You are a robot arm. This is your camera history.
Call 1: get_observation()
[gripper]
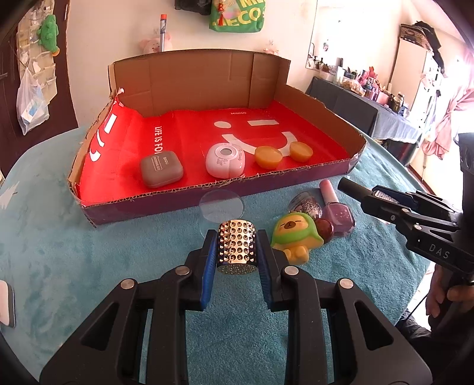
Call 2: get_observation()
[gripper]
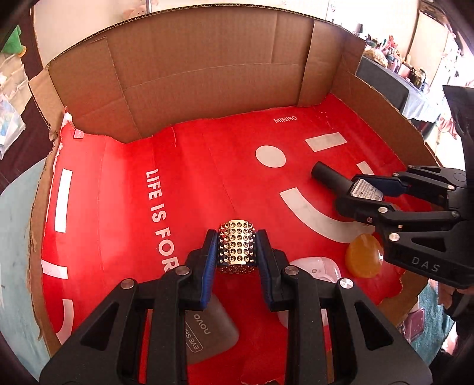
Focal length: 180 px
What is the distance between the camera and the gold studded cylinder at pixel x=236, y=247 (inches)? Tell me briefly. It's 4.0 inches away.
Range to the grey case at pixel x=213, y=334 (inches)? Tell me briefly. That's 3.2 inches.
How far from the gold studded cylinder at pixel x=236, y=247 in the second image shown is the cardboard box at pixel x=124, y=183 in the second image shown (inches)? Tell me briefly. Straight line: 4.8 inches.
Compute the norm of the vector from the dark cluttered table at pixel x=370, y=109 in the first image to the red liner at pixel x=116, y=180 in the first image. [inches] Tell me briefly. That's roughly 47.5 inches.
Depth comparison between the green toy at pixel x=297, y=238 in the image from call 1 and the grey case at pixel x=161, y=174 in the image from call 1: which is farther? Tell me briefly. The grey case, it's more distant.
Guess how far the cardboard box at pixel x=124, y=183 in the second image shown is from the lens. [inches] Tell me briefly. It's about 6.0 inches away.
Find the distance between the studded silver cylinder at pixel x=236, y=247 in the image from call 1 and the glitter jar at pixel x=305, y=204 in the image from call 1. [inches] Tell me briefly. Just about 3.9 inches.
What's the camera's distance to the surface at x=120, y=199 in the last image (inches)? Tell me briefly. Looks like 5.5 inches.
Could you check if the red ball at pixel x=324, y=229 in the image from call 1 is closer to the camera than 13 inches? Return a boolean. True
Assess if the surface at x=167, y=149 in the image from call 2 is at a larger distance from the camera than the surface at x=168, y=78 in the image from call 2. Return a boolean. True
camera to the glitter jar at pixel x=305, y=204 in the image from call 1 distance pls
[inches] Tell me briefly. 6.8 inches.
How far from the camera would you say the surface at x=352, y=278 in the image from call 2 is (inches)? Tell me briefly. Around 4.4 inches.
